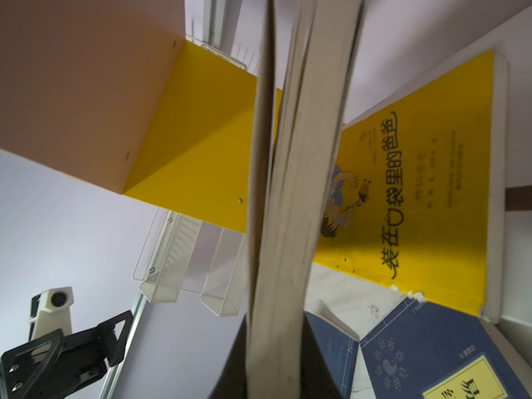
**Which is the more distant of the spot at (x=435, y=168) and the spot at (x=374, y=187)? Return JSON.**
{"answer": "spot at (x=374, y=187)"}

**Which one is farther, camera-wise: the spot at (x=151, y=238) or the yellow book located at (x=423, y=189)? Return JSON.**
{"answer": "spot at (x=151, y=238)"}

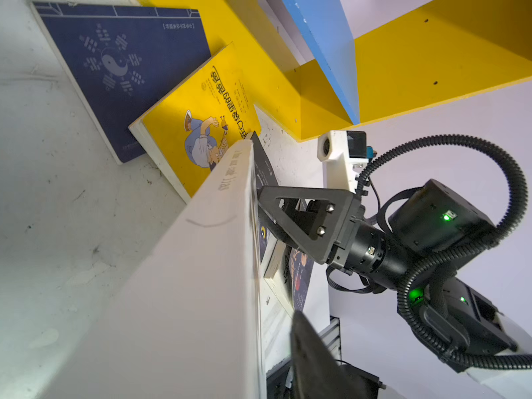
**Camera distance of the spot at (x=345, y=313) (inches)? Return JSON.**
{"answer_in": 28.1}

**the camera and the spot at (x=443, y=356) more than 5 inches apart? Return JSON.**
{"answer": true}

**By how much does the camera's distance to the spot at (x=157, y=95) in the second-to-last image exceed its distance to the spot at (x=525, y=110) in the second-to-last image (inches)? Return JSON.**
{"answer_in": 5.4}

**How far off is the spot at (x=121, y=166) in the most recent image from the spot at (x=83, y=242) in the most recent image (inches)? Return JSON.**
{"answer_in": 2.9}

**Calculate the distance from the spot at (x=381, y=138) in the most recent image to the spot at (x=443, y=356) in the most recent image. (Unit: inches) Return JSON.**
{"answer_in": 22.9}

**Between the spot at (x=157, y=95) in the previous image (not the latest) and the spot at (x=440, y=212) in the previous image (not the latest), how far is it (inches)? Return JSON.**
{"answer_in": 11.1}

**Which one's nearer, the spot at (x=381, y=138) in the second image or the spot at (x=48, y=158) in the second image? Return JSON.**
{"answer": "spot at (x=48, y=158) in the second image"}

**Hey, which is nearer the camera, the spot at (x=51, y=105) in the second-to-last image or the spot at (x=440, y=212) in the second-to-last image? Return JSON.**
{"answer": "spot at (x=51, y=105) in the second-to-last image"}

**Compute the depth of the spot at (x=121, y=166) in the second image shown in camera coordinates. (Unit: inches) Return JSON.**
{"answer_in": 8.3}

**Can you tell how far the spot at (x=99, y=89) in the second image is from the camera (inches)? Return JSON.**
{"answer_in": 7.4}

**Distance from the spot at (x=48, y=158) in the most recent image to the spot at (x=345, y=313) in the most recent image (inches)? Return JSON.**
{"answer_in": 30.4}

